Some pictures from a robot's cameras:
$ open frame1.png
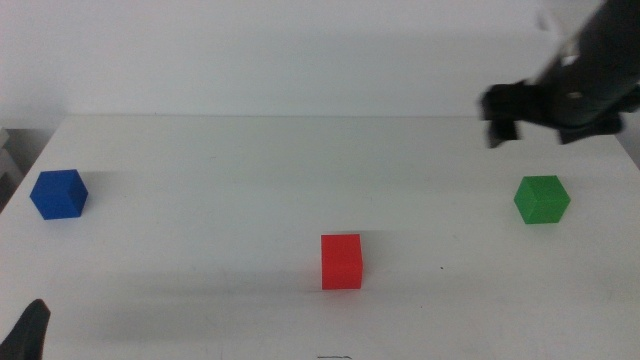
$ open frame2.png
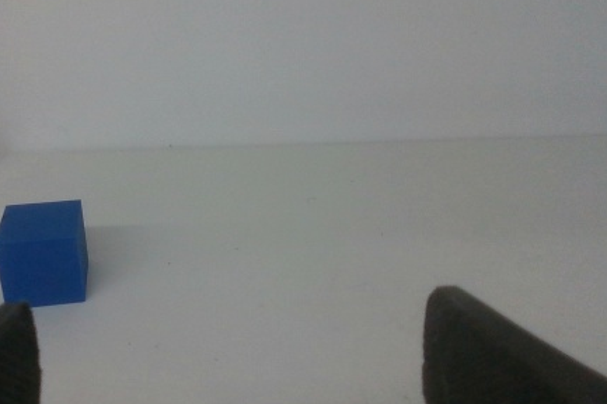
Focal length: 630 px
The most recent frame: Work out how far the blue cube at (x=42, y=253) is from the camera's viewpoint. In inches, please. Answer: Estimated at 15.8 in.
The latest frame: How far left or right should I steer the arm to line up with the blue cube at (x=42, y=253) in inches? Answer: Estimate: 4.5 in to the left.
